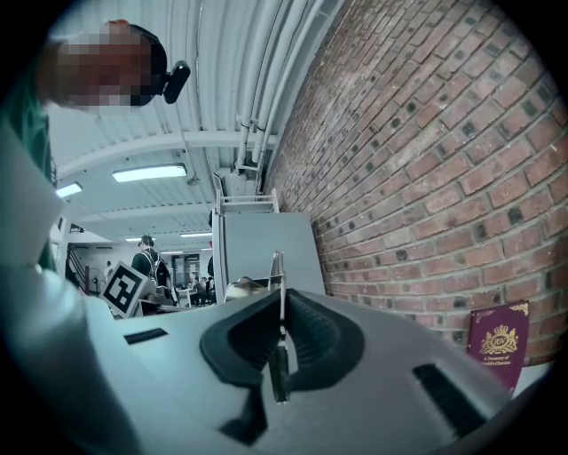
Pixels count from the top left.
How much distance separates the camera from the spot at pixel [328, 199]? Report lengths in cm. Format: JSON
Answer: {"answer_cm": 72.5}
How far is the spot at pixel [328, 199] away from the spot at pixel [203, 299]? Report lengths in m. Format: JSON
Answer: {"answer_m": 5.777}
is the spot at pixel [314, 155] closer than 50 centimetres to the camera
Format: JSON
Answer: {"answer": false}
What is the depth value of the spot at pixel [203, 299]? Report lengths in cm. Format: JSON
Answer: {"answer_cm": 425.5}
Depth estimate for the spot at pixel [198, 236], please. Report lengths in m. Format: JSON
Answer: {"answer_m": 3.572}
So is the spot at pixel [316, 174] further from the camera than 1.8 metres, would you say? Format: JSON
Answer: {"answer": false}
